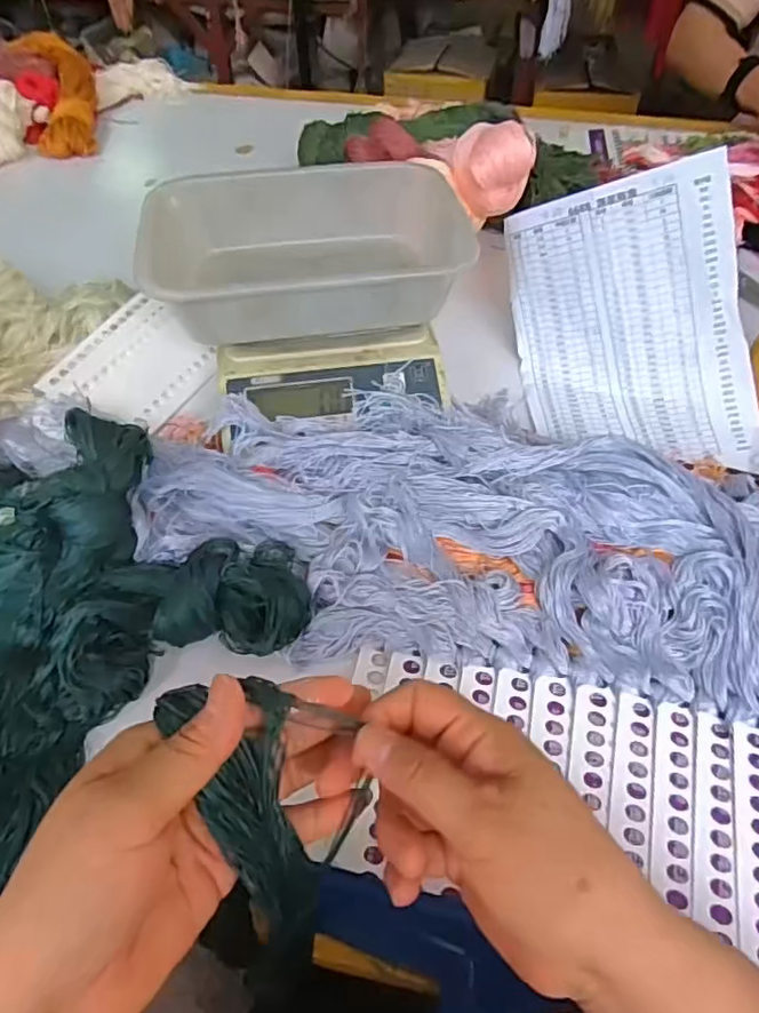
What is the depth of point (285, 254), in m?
0.568
